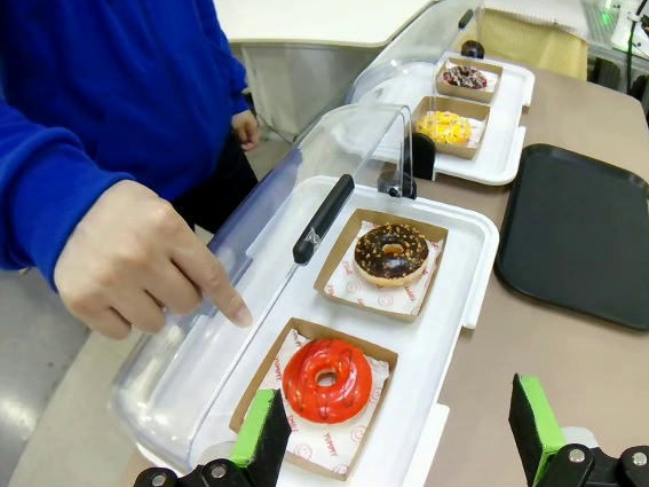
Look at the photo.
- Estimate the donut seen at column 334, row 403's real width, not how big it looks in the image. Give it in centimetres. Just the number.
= 9
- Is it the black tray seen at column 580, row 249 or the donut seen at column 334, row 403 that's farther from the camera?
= black tray
